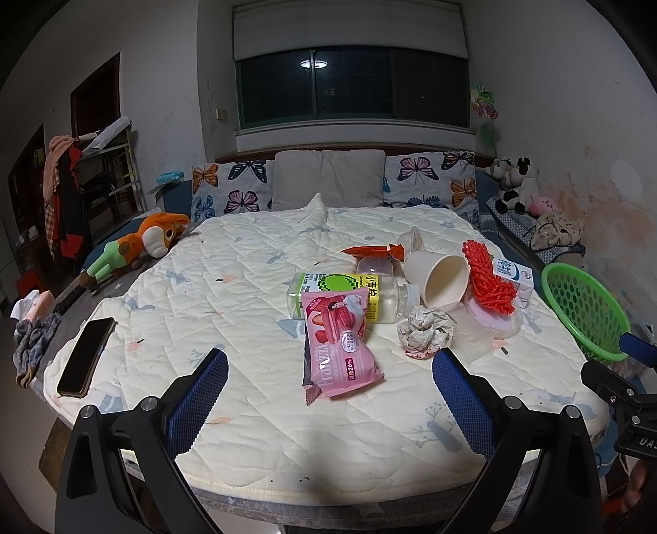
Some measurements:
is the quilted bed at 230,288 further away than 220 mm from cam yes
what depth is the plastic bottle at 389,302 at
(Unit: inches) roughly 11.6 in
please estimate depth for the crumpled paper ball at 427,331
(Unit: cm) roughly 24.1 cm
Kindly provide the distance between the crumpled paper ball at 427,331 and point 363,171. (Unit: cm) roughly 112.1 cm
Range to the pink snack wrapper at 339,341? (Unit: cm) roughly 23.5 cm
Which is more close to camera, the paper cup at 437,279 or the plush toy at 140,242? the paper cup
